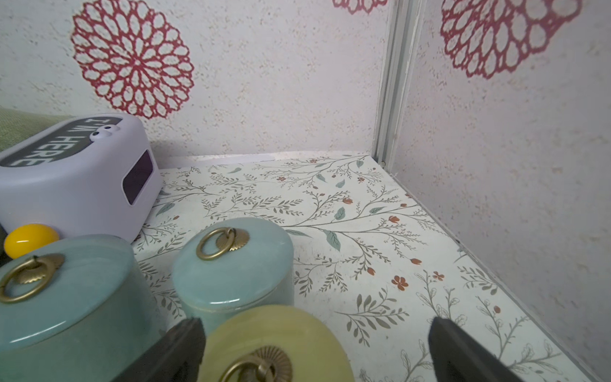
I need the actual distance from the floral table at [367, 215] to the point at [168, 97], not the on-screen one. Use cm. 40.1 centimetres
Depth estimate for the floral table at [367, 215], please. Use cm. 35.2 centimetres
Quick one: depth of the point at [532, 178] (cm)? 26.8 centimetres
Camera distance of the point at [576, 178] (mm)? 228 millimetres
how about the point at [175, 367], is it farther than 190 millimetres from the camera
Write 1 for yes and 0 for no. 0
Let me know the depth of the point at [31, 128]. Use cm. 31.7 centimetres
